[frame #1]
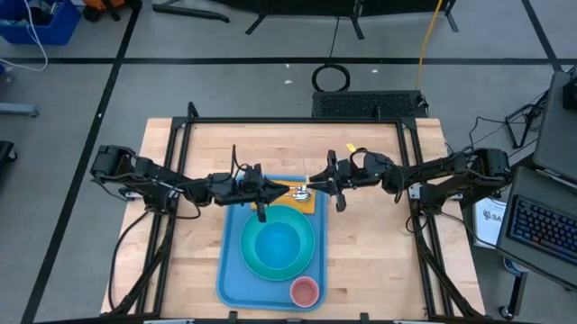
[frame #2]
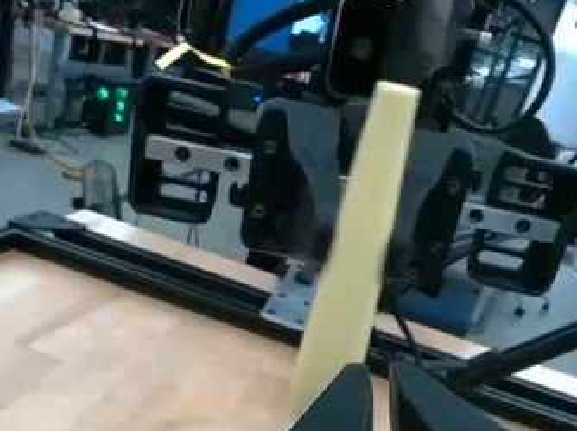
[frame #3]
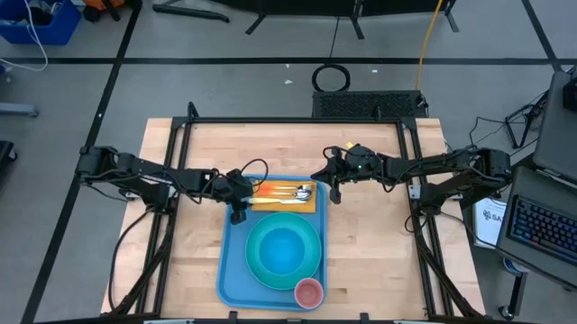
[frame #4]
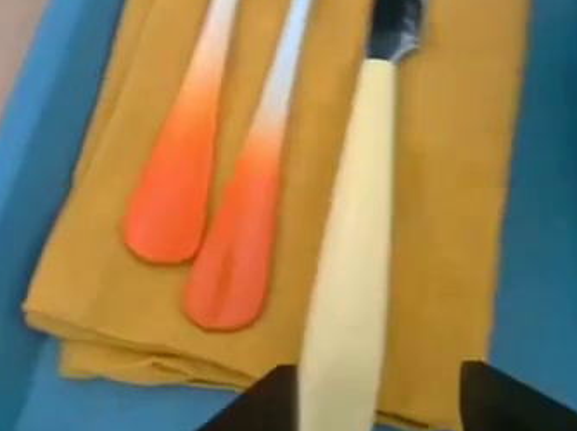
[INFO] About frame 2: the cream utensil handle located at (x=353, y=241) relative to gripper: Left: 0 centimetres, up: 1 centimetre, forward: 5 centimetres
